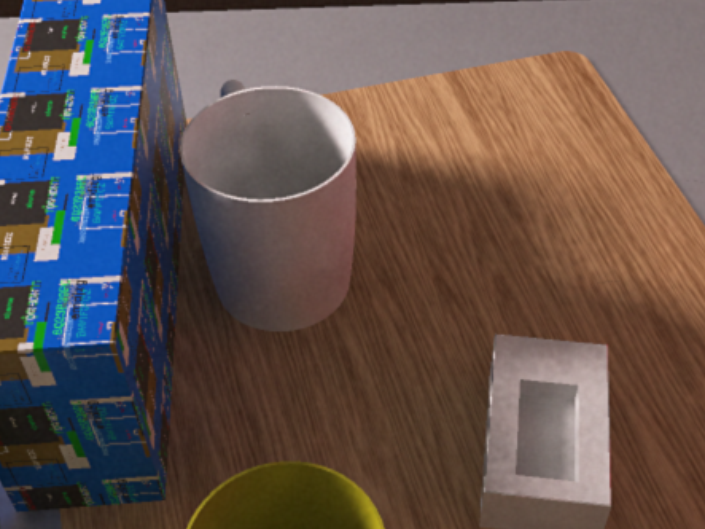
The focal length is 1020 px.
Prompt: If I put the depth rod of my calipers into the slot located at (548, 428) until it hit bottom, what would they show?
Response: About 0.010 m.

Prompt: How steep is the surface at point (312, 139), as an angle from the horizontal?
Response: About 89°.

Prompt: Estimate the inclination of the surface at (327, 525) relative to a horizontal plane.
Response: About 82°.

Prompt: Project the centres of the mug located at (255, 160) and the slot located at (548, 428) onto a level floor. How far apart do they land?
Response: About 0.147 m.

